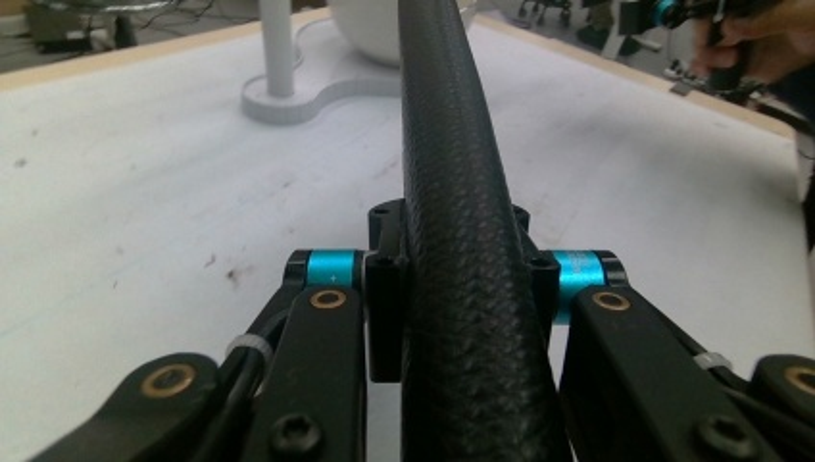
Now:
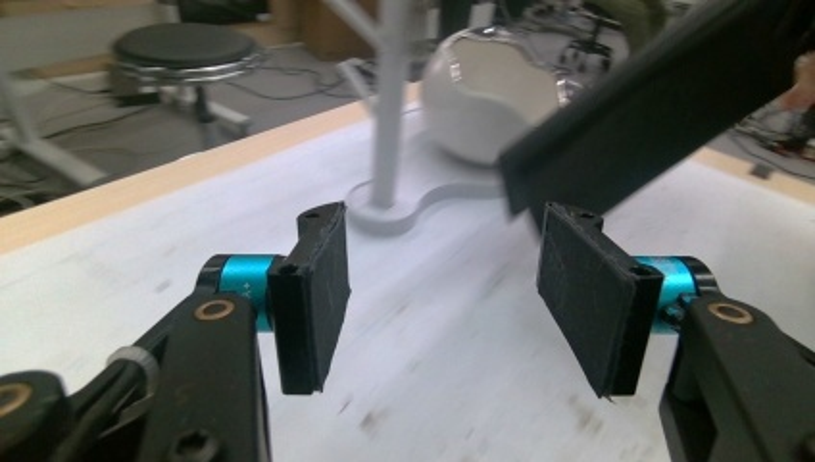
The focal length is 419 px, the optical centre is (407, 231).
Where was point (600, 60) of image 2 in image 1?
[559, 13]
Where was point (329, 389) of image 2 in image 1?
[196, 249]
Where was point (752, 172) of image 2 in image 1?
[672, 89]
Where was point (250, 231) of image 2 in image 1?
[134, 118]
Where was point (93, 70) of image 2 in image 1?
[11, 13]
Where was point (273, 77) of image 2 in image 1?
[220, 27]
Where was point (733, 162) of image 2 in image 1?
[655, 81]
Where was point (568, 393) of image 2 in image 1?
hidden
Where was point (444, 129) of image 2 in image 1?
[350, 22]
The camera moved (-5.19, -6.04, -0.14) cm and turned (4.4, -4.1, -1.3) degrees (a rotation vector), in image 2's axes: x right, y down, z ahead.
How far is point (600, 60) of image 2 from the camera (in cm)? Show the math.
Same point in image 1: (559, 13)
Lens distortion: small
Without the rotation = (559, 13) rotated by (-4.4, 4.1, 1.3) degrees = (592, 51)
Shift in y = 51 - 60 = -9 px, too small to triangulate
Estimated depth ≈ 283.4 cm
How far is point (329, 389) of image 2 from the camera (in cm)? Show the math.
Same point in image 1: (196, 249)
Lens distortion: small
Without the rotation = (196, 249) rotated by (-4.4, 4.1, 1.3) degrees = (231, 276)
Shift in y = 276 - 389 = -113 px
Pixels from centre = 276 - 231 = 45 px
Depth = (focal length · move down - pixels from centre · move ahead) / shift = (419 · (-6.04) - 45 · (-0.14)) / (-113) = (-2530.76 - (-6.3)) / (-113) = -2524.46 / (-113) = 22.3 cm
